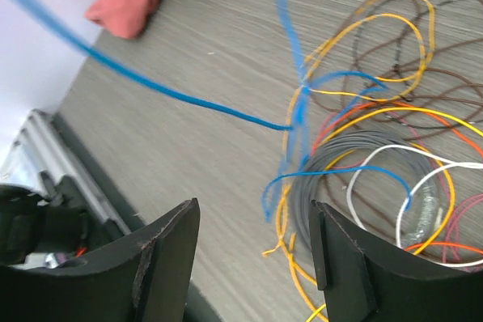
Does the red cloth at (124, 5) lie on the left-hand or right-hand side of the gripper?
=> left
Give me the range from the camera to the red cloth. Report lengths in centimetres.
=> 44 centimeters
